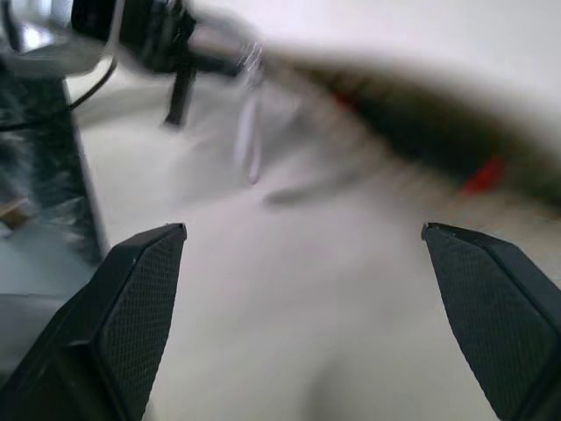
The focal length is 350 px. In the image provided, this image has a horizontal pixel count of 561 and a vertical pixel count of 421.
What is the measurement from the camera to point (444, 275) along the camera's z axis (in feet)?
0.30

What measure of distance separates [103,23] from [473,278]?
0.24 meters

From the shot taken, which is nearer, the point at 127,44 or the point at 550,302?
the point at 550,302

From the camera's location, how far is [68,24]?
20.2cm

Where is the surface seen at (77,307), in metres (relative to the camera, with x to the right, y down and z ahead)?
(-0.035, 0.017, 0.060)

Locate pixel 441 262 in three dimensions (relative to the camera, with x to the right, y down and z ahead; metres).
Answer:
(0.044, 0.014, 0.092)

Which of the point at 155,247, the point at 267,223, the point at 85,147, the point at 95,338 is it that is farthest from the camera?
the point at 85,147

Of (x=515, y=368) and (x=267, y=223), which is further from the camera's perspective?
(x=267, y=223)

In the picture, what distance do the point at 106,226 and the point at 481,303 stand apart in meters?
0.21

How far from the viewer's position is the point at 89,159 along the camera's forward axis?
0.27 meters

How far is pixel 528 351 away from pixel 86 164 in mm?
287

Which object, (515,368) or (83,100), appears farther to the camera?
(83,100)

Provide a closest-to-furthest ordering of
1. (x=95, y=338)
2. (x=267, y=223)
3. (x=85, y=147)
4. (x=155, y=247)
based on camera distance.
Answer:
(x=95, y=338) → (x=155, y=247) → (x=267, y=223) → (x=85, y=147)

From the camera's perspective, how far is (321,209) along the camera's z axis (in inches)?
8.05

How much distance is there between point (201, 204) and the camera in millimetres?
221

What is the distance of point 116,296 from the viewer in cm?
6.2

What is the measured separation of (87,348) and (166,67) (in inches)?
8.87

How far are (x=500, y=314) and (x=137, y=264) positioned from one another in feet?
0.24

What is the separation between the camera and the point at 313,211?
0.20m

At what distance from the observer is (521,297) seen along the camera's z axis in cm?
6.2

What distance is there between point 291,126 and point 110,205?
5.45 inches

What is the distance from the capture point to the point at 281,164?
23.4 cm

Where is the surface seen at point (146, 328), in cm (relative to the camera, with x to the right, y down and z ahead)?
(-2.7, 2.4, 7.1)
